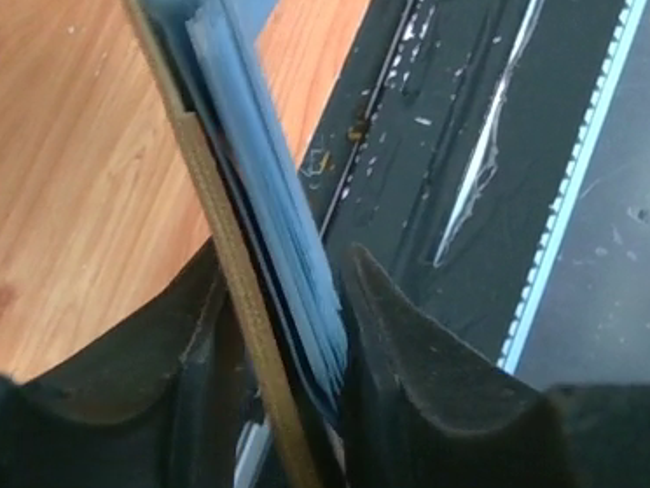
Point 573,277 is 0 mm above the tabletop.
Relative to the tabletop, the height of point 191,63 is 306 mm.
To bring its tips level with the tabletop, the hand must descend 255 mm.
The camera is 403 mm above the tabletop.
